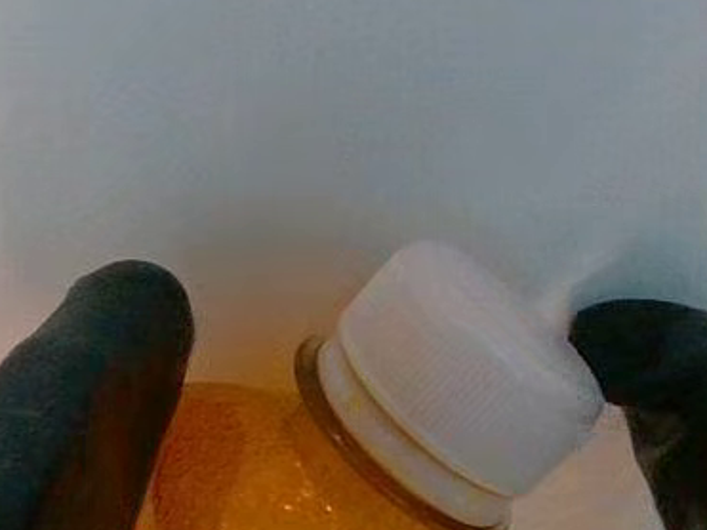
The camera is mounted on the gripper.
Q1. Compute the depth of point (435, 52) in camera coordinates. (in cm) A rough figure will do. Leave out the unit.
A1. 9

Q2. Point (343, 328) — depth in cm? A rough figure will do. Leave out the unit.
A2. 8

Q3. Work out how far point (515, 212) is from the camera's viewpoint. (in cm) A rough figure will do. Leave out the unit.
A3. 10

